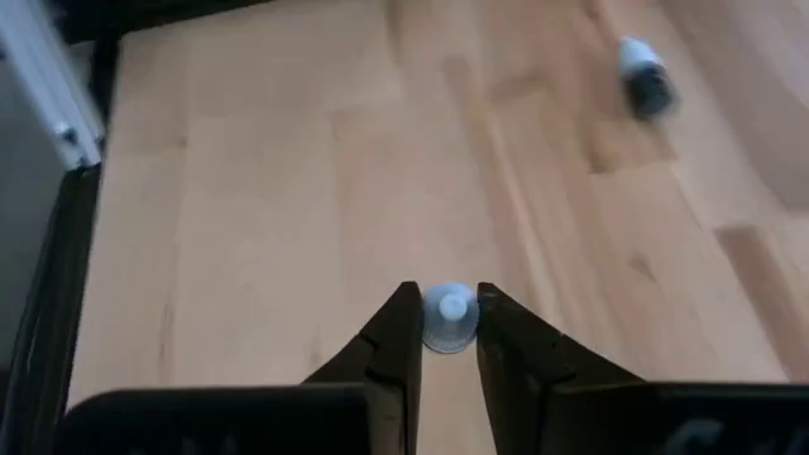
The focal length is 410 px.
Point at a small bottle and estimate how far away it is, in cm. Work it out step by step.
Location: (645, 76)
Opposite edges: (628, 37), (659, 116)
Size in the image = √((659 - 628)² + (116 - 37)²) = 85 px
True size ≈ 4.6 cm
Depth = focal length × true size / size in the image = 410 × 4.6 / 85 = 22.2 cm
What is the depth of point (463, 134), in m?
0.22
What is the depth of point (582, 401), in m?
0.05
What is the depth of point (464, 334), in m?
0.10
